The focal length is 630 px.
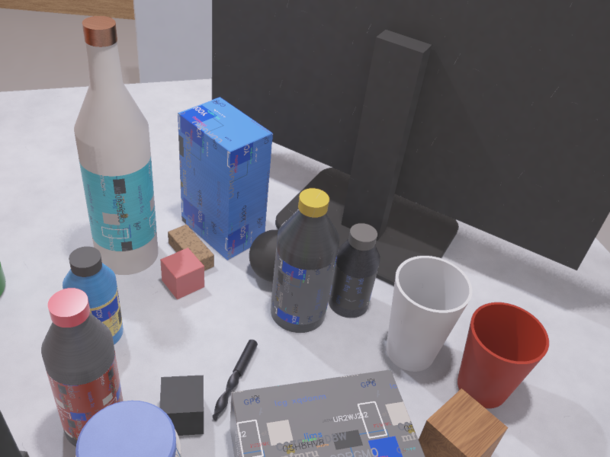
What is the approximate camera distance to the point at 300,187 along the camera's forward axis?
3.015 feet

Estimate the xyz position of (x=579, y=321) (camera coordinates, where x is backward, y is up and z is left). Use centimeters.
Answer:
(-77.6, -11.5, -34.0)

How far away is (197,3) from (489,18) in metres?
1.482

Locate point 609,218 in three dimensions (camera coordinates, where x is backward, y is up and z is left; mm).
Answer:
(-2094, 32, -1016)

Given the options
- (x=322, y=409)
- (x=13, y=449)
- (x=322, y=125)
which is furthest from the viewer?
(x=322, y=125)

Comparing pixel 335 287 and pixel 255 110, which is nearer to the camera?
pixel 335 287

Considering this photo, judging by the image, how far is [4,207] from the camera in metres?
0.824

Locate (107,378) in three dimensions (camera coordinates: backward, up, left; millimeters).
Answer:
(-540, -130, 170)

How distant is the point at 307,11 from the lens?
0.728 m

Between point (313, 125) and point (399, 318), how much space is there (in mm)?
295

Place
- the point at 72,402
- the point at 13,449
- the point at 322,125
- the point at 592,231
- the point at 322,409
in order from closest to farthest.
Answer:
1. the point at 13,449
2. the point at 72,402
3. the point at 322,409
4. the point at 592,231
5. the point at 322,125

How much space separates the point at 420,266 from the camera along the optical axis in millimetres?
672

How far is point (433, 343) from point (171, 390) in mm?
269

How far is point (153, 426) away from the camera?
1.539ft

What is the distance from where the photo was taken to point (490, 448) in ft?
1.918

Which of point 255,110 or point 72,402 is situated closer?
point 72,402

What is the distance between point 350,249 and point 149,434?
307 millimetres

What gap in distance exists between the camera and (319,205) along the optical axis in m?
0.620

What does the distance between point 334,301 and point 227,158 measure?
0.208 metres

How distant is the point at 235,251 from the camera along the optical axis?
795mm

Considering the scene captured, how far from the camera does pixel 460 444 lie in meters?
0.572

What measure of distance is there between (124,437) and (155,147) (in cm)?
57.7

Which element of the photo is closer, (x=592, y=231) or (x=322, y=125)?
(x=592, y=231)
